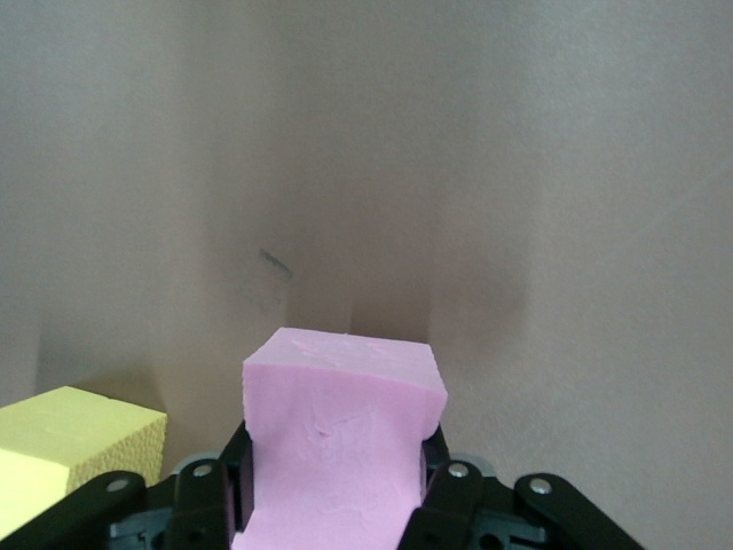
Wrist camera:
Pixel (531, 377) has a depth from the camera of nineteen centimetres.
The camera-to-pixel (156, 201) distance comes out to twenty-two centimetres.
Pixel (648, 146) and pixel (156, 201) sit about twenty-two centimetres from each other.
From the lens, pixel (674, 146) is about seventeen centimetres away.
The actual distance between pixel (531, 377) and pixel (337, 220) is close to eleven centimetres.
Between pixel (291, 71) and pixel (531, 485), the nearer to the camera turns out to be pixel (531, 485).
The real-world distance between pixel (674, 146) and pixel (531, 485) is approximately fourteen centimetres.
